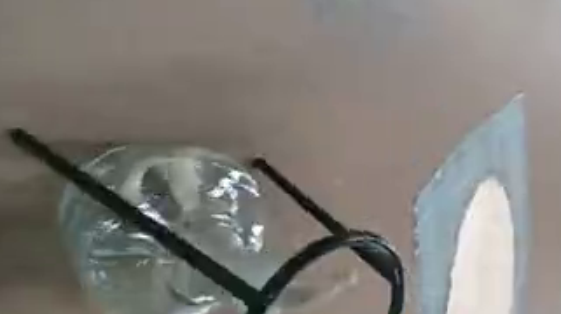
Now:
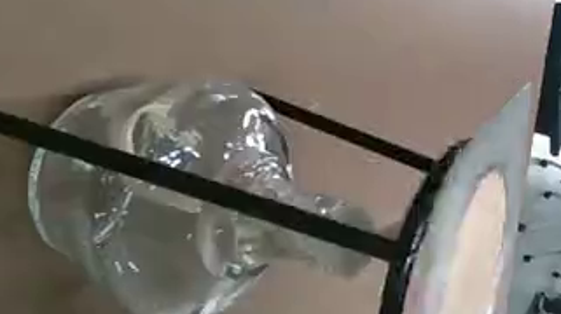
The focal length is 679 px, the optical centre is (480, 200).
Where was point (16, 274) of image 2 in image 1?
[36, 262]
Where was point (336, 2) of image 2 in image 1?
[367, 109]
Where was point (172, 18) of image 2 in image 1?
[206, 102]
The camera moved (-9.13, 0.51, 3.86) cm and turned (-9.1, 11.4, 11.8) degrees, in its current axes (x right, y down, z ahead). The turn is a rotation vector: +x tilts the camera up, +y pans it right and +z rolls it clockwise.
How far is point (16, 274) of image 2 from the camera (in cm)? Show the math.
Same point in image 1: (36, 262)
Lens distortion: too large to triangulate
Estimated depth ~ 20.3 cm
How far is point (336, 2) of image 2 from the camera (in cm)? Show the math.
Same point in image 1: (367, 109)
Lens distortion: small
With the camera's turn undone = (367, 109) rotated by (9.1, -11.4, -11.8) degrees = (186, 30)
Parallax in x = 186 - 336 = -150 px
Pixels from centre = 186 - 480 = -294 px
Depth = (focal length * move right - pixels from centre * move ahead) / parallax = (679 * (-9.13) - (-294) * 3.86) / (-150) = (-6199.27 - (-1134.84)) / (-150) = -5064.43 / (-150) = 33.8 cm
